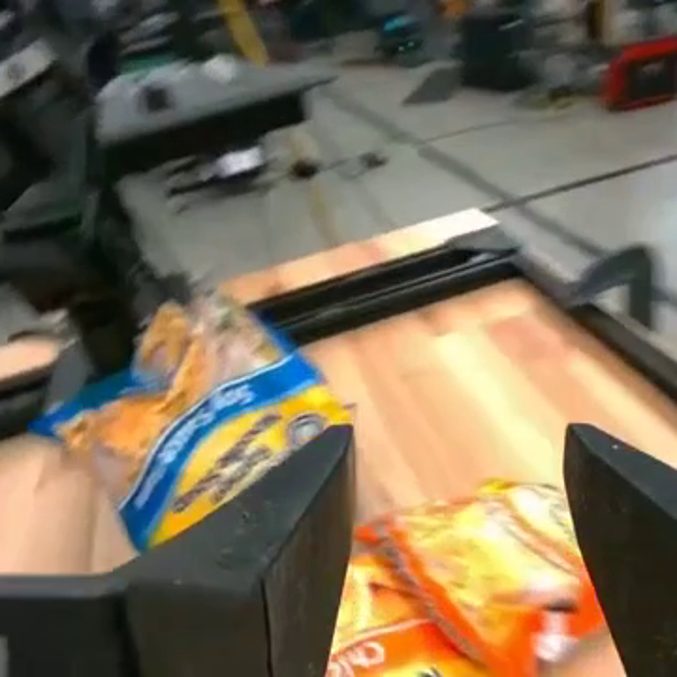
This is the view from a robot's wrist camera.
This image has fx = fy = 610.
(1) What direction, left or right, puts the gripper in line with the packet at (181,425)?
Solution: Left
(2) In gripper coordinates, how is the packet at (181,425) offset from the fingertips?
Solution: Left by 12.5 cm, down by 9.0 cm, forward by 17.2 cm
